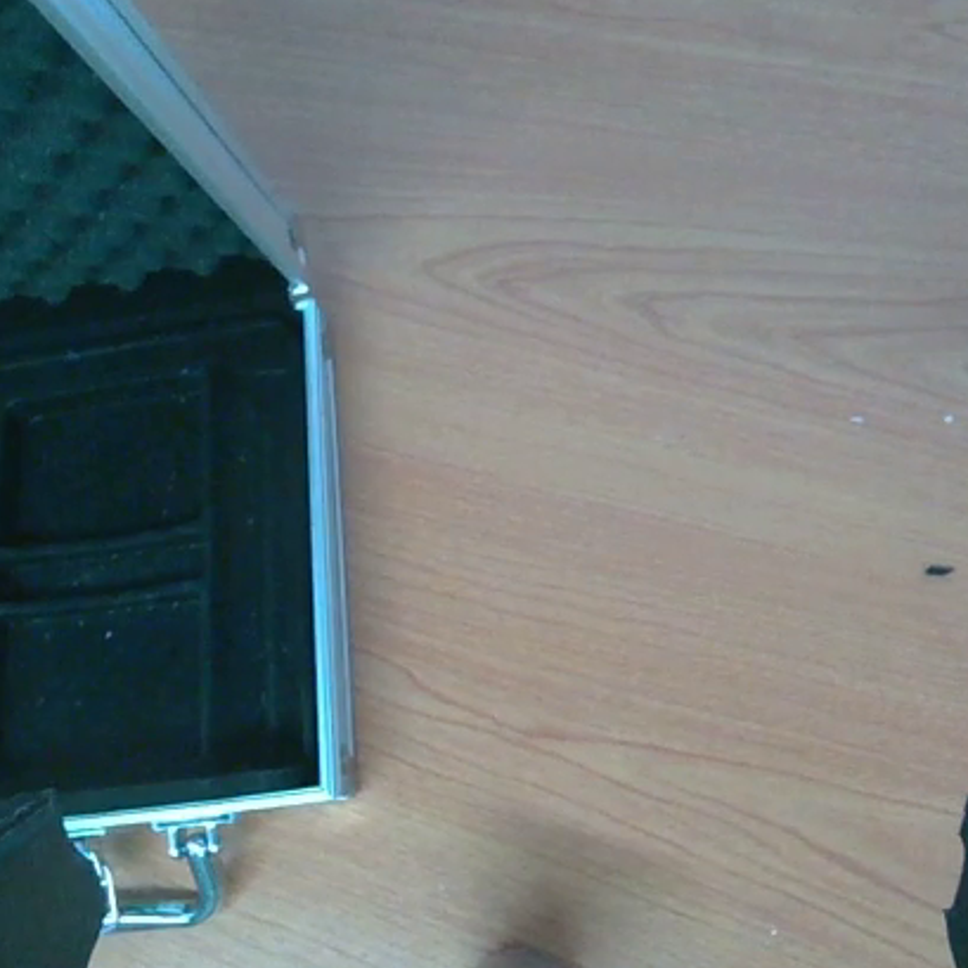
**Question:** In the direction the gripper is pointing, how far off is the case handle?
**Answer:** 17.9 centimetres.

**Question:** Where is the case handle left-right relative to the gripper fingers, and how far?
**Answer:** Left 11.9 centimetres.

